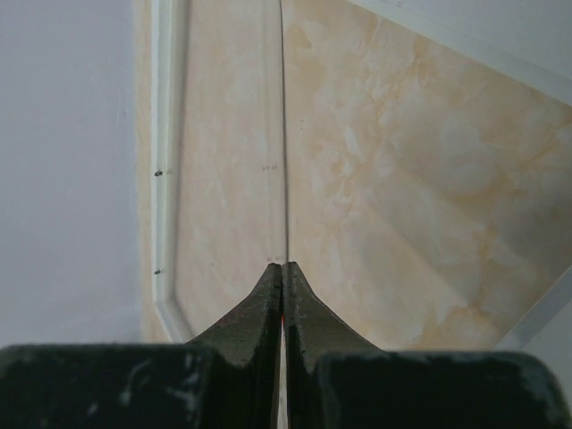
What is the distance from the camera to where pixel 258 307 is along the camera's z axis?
97 mm

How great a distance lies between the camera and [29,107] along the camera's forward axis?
461 mm

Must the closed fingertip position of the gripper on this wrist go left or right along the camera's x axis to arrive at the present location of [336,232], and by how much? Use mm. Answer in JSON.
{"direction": "right", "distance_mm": 27}

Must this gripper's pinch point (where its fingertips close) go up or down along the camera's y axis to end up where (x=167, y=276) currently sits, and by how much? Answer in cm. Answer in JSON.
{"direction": "down", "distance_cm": 5.4}

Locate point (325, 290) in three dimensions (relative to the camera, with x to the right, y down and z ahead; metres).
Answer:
(0.023, 0.044, 0.223)

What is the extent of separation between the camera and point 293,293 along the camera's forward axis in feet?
0.36

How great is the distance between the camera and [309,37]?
0.19m

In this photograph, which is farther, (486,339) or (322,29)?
(322,29)

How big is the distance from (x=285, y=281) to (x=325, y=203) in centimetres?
9.4

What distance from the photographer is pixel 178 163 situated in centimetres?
38.4

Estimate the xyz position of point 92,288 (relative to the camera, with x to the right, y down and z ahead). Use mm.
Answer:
(-348, 133, 698)

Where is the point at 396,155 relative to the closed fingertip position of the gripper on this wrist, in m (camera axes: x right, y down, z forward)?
(0.047, -0.046, 0.012)

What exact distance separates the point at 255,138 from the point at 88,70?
32.4 centimetres

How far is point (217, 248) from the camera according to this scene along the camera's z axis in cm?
35.0

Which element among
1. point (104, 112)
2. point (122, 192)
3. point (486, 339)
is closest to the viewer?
point (486, 339)

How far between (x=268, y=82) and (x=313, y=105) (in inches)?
1.75

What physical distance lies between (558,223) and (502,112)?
0.126 feet

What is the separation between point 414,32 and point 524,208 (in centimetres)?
7.5

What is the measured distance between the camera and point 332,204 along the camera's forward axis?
0.662 feet

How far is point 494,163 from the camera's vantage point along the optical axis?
0.13 meters

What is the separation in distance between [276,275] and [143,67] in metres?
0.39

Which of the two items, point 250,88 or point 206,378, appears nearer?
point 206,378

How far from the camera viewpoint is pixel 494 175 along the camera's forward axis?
5.01 inches

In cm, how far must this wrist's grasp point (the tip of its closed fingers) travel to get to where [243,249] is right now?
16.1

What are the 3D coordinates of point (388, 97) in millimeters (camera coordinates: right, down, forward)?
(42, -48, 159)

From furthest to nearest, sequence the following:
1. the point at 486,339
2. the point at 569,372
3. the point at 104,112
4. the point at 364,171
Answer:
the point at 104,112
the point at 364,171
the point at 486,339
the point at 569,372

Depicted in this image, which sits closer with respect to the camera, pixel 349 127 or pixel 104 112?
pixel 349 127
